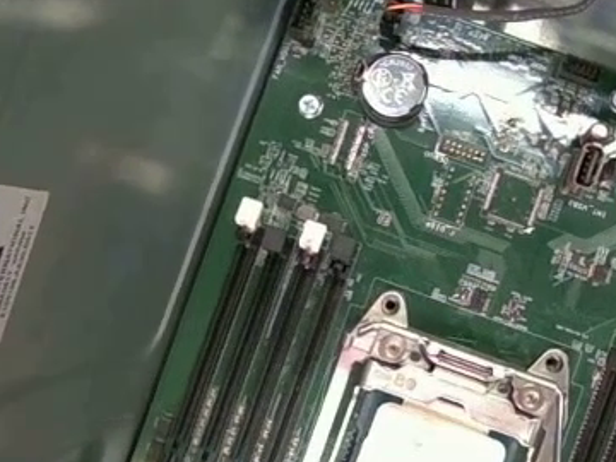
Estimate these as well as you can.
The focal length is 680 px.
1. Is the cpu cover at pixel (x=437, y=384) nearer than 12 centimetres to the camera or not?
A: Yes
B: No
B
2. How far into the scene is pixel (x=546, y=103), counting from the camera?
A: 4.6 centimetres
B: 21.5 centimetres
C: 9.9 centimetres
B
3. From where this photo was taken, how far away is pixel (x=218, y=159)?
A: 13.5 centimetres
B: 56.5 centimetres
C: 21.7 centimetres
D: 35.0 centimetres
C
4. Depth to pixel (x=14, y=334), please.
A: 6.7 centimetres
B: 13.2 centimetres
B
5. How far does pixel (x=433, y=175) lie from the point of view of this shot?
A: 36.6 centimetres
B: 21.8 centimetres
B
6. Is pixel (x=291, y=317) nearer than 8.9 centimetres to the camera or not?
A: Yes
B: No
B
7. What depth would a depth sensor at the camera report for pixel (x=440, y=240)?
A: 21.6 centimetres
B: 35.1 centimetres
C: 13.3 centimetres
A
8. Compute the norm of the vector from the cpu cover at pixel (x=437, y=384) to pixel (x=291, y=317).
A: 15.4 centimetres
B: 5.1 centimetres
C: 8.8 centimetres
B
